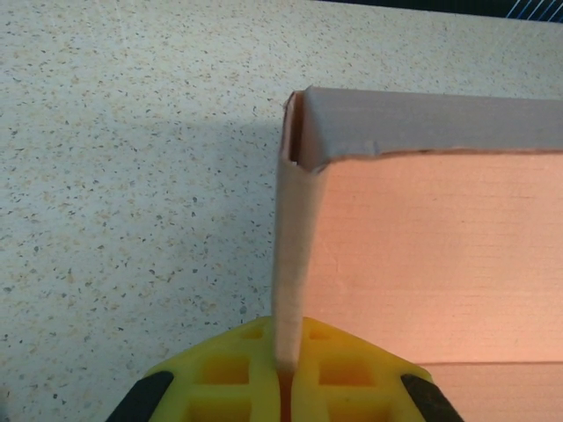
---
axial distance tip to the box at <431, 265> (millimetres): 20
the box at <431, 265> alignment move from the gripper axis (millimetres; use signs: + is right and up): (45, 9)
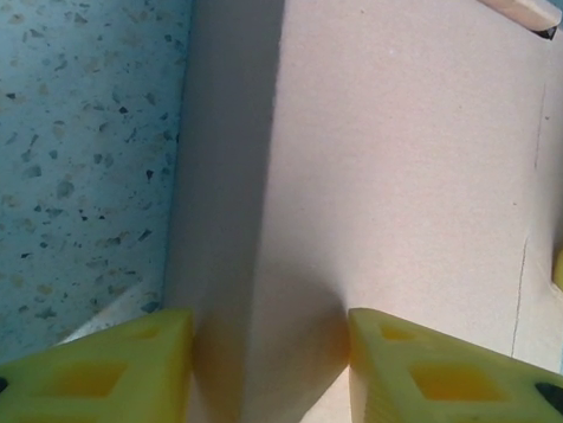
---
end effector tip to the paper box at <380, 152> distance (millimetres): 43
